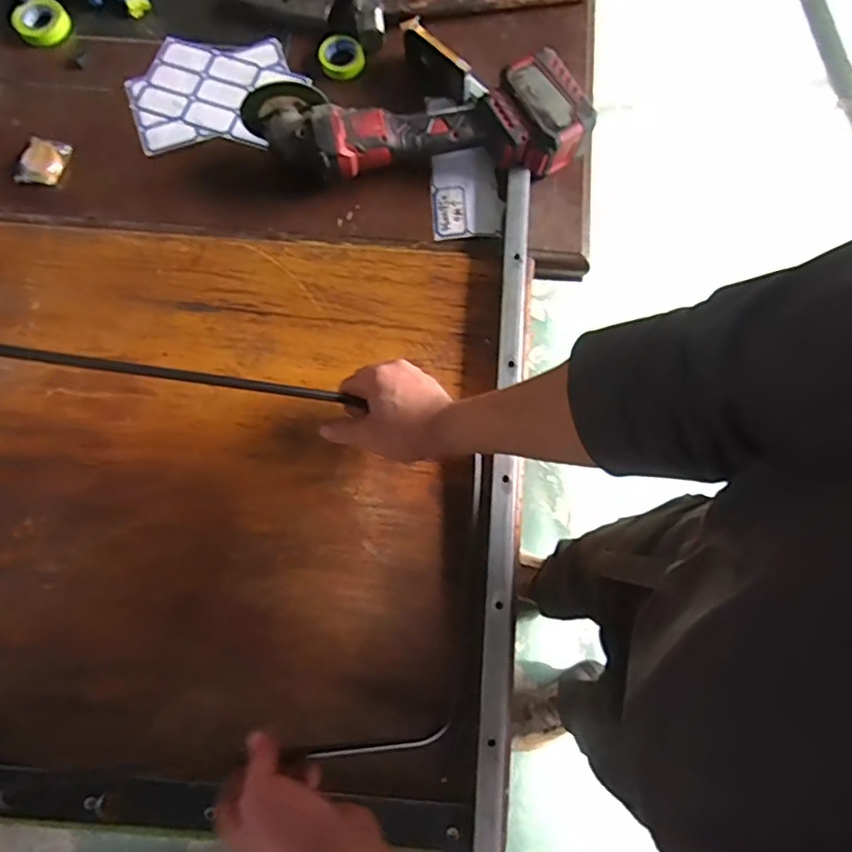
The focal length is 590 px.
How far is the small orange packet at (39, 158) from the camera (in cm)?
73.7
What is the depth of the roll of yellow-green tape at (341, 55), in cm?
77.2
